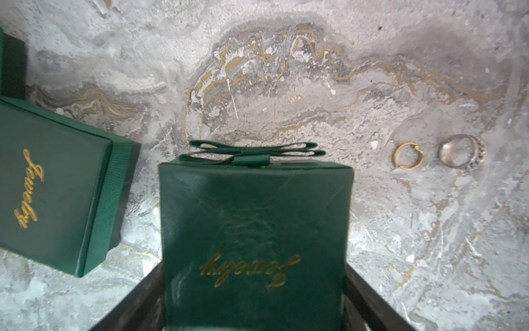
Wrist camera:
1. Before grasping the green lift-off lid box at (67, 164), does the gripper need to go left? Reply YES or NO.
YES
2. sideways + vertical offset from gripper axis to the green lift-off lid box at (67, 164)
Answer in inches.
4.4 inches left, 1.5 inches up
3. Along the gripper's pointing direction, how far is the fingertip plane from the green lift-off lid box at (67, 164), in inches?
1.3 inches
